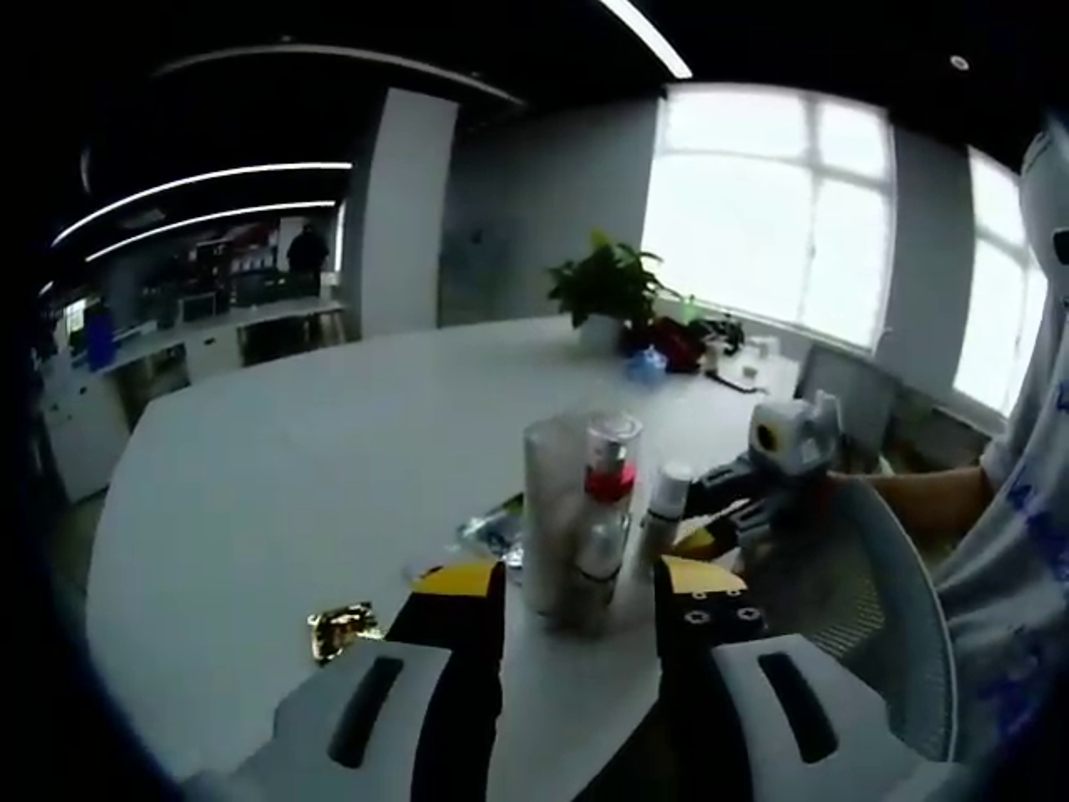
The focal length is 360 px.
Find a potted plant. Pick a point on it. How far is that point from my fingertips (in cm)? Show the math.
Where the fingertips would meet: pixel (562, 549), depth ≈ 12.4 cm
Potted plant: pixel (607, 291), depth ≈ 97.1 cm
Forward = object depth − fingertip depth = 97.1 − 12.4 = 84.7 cm
Right of the fingertips ≈ 11.0 cm
Down from the fingertips ≈ -39.7 cm
Total distance = √(forward² + right² + down²) = √(84.7² + 11.0² + (-39.7)²) = 94.2 cm
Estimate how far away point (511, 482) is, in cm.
43.2
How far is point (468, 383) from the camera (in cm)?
73.7
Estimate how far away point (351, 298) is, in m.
2.339
